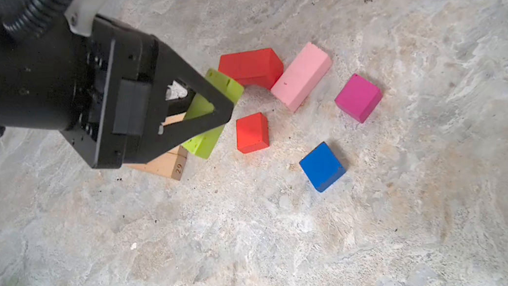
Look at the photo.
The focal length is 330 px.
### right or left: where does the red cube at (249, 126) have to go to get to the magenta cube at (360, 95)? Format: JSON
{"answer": "right"}

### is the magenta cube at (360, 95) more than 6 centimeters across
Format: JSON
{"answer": false}

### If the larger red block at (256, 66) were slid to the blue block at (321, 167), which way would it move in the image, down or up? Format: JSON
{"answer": "down"}

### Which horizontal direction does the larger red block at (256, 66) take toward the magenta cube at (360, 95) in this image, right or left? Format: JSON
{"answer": "right"}

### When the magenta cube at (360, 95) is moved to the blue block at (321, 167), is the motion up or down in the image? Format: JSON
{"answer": "down"}

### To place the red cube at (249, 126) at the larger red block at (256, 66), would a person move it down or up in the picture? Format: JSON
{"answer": "up"}

